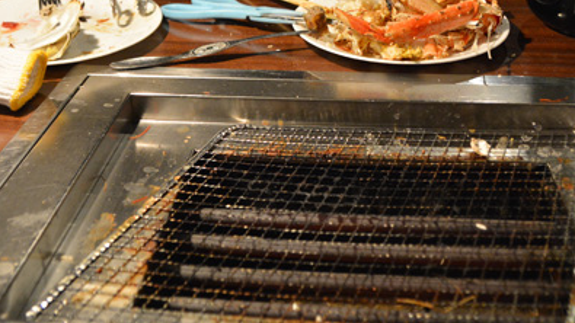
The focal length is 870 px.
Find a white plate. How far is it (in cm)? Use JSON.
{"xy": [377, 60], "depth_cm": 76.7}
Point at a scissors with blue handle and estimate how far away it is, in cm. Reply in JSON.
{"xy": [227, 10], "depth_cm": 87.3}
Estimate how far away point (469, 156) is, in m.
0.65
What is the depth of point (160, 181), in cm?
63.3
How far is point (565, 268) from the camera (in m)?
0.55
